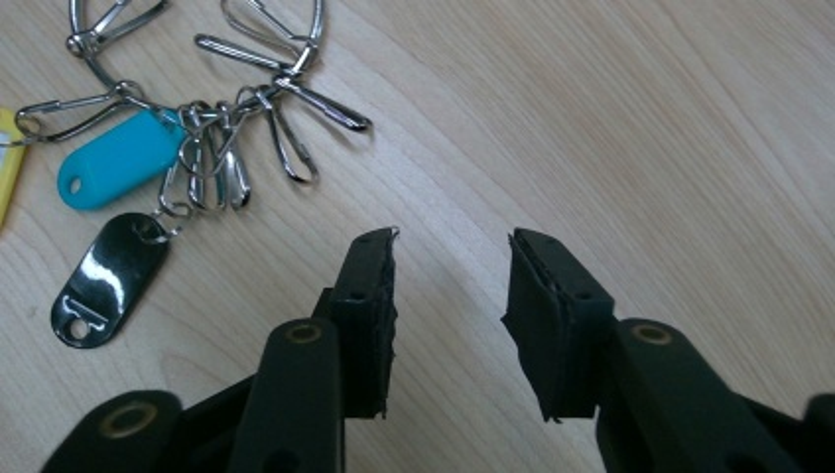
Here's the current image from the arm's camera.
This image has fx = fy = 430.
How far into the scene is the blue tag at [117, 158], counting from the camera in inches? Format: JSON
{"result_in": 5.4}
How far into the scene is the black tag at [109, 280], counting from the camera in inches? Format: JSON
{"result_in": 5.4}
what length is the black tag at [109, 280]
Use inches. Format: JSON
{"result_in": 1.8}
Any idea how wide the black tag at [109, 280] is in inches? Format: JSON
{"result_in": 0.9}
